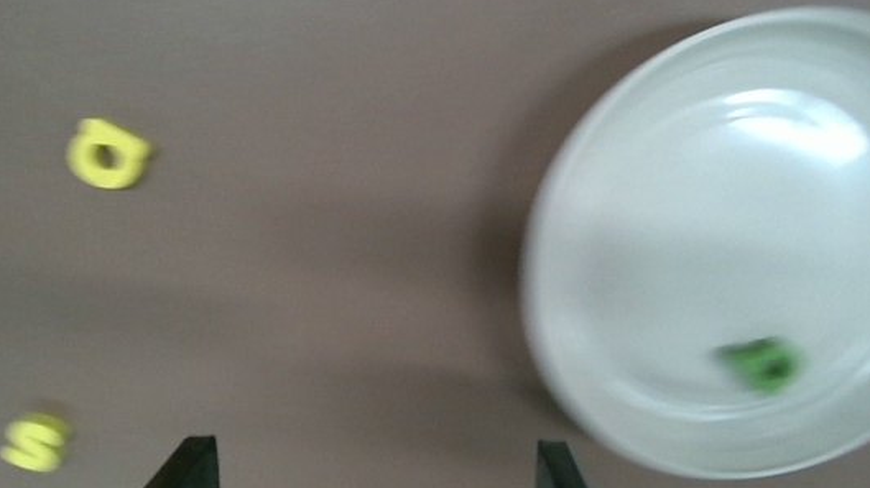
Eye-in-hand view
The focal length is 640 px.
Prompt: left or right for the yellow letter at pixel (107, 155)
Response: left

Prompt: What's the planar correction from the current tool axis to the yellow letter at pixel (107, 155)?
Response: 0.116 metres to the left, 0.079 metres up

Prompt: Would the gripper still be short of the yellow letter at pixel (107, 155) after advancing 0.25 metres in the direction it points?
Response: no

